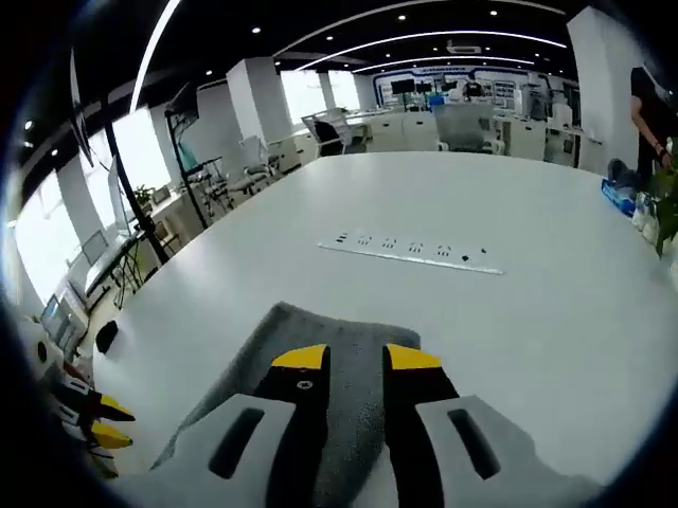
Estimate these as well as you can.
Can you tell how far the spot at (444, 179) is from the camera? Close to 49.7 centimeters.
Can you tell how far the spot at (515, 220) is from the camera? Close to 30.7 centimeters.
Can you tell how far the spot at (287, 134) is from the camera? Close to 394.0 centimeters.
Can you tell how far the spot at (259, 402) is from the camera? Close to 5.6 centimeters.
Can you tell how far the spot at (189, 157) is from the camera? Close to 127.9 centimeters.
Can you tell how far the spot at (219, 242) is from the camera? Close to 48.3 centimeters.
